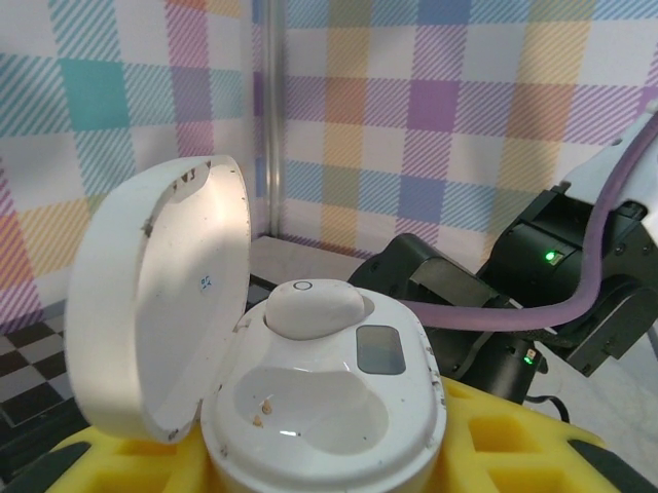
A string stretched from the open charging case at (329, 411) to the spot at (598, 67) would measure 74.6 cm.
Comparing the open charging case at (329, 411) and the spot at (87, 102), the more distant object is the spot at (87, 102).
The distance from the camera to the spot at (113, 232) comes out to 4.5 cm.
